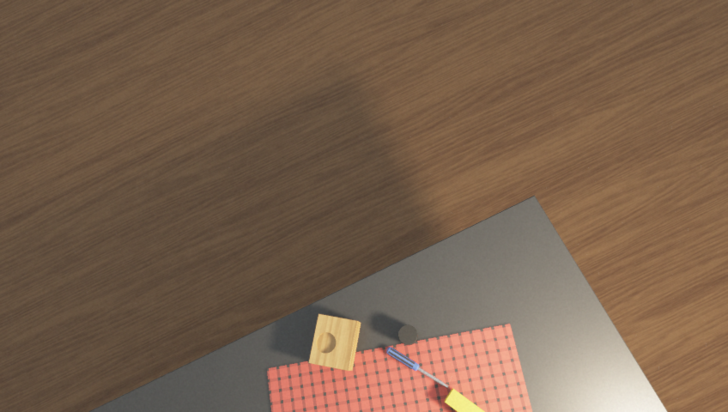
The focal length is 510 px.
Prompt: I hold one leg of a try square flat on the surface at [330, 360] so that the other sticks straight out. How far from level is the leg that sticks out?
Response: 90 deg

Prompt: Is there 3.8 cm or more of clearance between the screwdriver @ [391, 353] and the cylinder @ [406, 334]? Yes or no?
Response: No

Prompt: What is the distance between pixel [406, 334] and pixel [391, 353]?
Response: 5.4 cm

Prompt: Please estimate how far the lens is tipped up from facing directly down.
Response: 18 deg

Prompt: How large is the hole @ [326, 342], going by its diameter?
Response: 3.9 cm

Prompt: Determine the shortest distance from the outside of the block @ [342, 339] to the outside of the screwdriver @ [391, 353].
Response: 6.1 cm

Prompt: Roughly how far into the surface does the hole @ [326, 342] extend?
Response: 0.9 cm

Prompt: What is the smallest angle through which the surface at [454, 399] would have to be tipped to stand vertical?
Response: 90 deg

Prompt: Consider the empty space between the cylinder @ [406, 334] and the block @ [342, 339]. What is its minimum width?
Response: 8.0 cm

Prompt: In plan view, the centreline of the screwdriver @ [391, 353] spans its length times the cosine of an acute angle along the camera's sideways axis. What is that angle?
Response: 31 deg

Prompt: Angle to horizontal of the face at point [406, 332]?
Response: 0 deg

